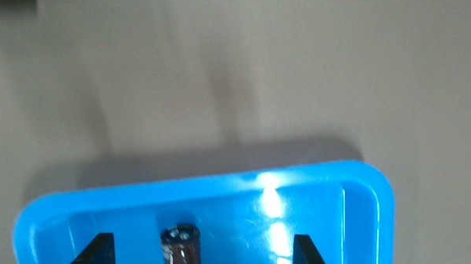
Within 0.01 m, is the end effector aimed at the dark brown cylindrical electrolytic capacitor at (179, 240)? Answer yes or no.
=> no
How far in front of the end effector tip, along its axis, is the dark brown cylindrical electrolytic capacitor at (179, 240)?
=> 0.051 m
Is the separation between the blue tray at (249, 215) and the tool tip below 0.05 m? Answer yes or no.
=> no
